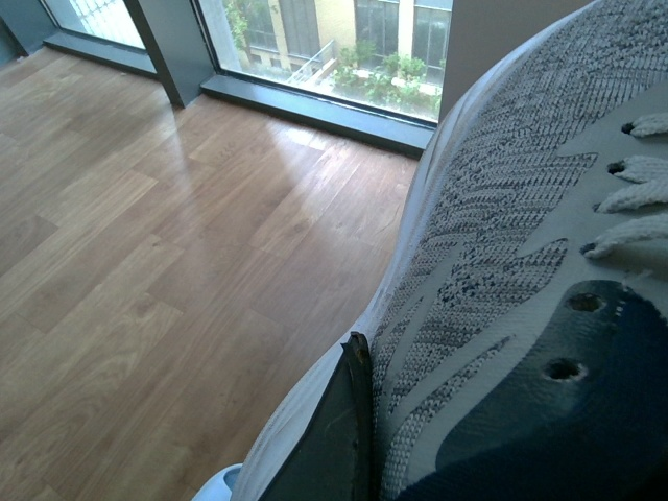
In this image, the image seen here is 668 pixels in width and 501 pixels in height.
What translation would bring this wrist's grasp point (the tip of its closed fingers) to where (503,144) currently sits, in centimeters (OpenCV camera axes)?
(3.6, -5.1, 0.8)

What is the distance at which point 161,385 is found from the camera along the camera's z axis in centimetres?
86.9

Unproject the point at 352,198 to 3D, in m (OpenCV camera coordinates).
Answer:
(0.052, -0.159, 1.173)

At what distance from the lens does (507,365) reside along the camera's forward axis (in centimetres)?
6.1

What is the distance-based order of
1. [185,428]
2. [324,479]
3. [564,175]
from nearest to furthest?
[324,479]
[564,175]
[185,428]

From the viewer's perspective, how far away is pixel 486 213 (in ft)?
0.313

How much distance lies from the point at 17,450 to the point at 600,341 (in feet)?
3.533

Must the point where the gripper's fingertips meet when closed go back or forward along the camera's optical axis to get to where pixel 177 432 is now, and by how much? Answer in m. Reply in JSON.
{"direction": "forward", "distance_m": 0.706}

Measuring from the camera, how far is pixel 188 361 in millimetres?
897

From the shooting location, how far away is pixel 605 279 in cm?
6.5

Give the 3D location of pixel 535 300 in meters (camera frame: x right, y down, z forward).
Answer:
(0.034, 0.008, 0.070)

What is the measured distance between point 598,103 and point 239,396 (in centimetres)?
84.4

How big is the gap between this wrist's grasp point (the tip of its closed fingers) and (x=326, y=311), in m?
0.841

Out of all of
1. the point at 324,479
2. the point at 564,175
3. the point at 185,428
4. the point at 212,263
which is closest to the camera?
the point at 324,479

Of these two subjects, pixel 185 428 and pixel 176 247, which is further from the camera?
pixel 176 247

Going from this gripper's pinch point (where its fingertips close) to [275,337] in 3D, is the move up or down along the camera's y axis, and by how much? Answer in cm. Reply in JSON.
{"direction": "down", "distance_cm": 15.9}

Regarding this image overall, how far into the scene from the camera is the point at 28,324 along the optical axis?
1.006 metres

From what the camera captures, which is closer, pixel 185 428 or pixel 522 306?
pixel 522 306

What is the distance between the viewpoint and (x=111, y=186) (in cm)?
131.8

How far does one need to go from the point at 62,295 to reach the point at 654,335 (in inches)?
48.77

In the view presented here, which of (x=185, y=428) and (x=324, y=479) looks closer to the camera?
(x=324, y=479)

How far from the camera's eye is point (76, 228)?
1.204 metres

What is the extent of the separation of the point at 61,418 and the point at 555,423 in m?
1.041

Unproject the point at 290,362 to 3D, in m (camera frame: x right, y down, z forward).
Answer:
(-0.090, 0.224, 0.869)

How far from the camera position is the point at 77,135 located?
154.0 centimetres

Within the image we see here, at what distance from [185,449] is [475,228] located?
851 mm

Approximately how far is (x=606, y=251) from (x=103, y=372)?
1.032m
